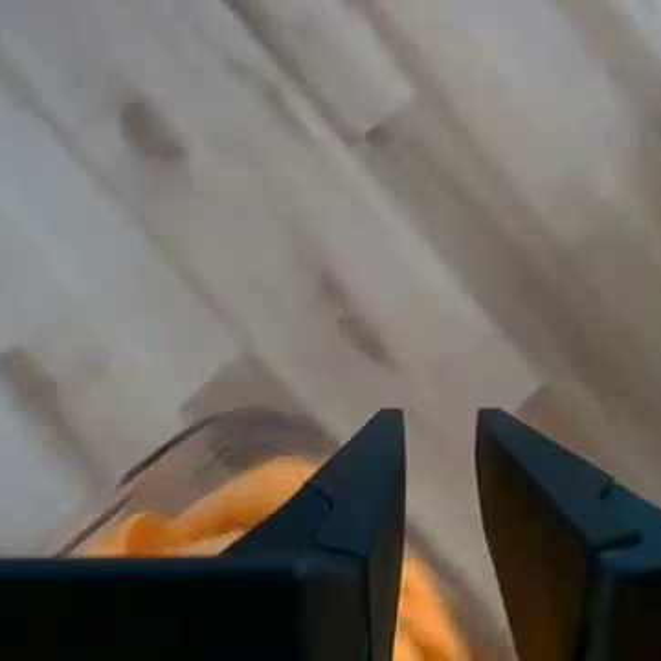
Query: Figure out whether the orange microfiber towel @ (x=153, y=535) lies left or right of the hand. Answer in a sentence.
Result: Aligning the TCP with the orange microfiber towel @ (x=153, y=535) requires a shift to the left.
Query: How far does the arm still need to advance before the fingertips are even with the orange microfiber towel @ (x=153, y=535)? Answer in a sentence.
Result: The gripper's remaining advance to be level with the orange microfiber towel @ (x=153, y=535) is 8.0 cm.
